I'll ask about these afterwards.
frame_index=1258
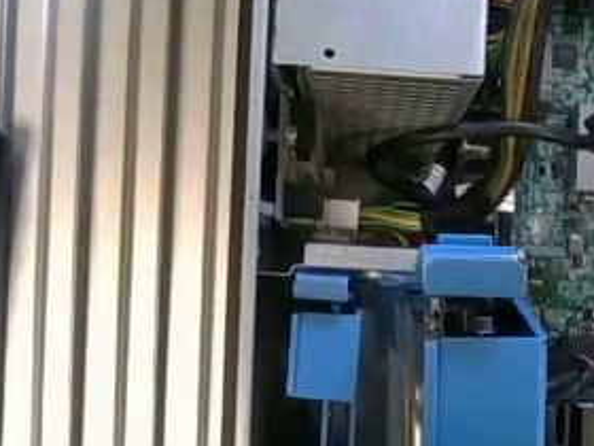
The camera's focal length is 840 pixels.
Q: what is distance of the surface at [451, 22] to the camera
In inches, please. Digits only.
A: 9.7
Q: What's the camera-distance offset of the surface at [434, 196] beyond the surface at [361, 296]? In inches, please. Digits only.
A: 4.8
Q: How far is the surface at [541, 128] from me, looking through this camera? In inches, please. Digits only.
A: 11.9
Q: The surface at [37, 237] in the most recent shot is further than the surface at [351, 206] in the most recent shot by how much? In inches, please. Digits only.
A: 4.4
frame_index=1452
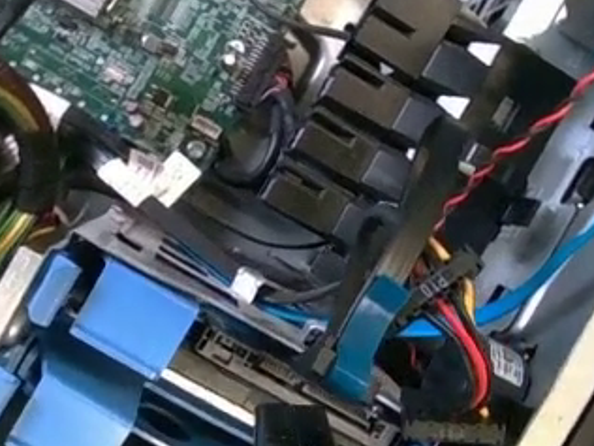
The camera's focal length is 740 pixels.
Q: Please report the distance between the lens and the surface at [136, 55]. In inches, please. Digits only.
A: 12.2
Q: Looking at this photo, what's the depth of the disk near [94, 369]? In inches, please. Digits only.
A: 8.0
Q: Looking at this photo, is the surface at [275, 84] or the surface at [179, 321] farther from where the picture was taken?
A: surface at [275, 84]
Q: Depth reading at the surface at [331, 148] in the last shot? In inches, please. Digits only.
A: 9.9
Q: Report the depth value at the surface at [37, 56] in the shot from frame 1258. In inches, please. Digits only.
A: 16.7
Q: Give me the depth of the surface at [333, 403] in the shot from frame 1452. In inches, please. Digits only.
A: 7.7
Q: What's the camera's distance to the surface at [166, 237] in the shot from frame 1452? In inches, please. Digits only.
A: 10.0
